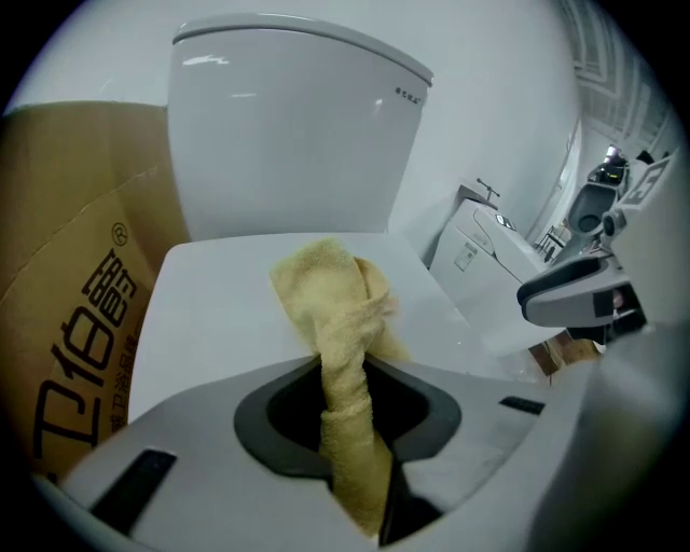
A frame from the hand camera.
Question: Roughly how far is the lid at (204, 313) from the cloth at (329, 313) in the actual scene? Give it in millimetres. Digits only.
Answer: 123

Question: I want to know how far the cloth at (329, 313) is from the camera. Give it in millimetres. Digits only.
Answer: 96

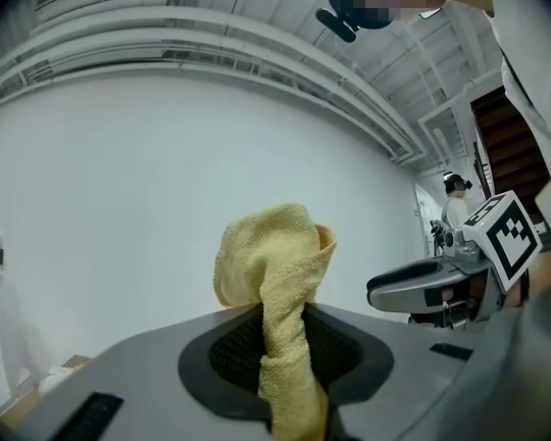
Question: Roughly how far is the point at (160, 127) from the yellow cloth at (272, 263) in the actual scene? Give it in millimetres. Digits only.
Answer: 1104

Question: I want to know how far the yellow cloth at (272, 263) is from the camera. Give it in millimetres. Digits only.
Answer: 99

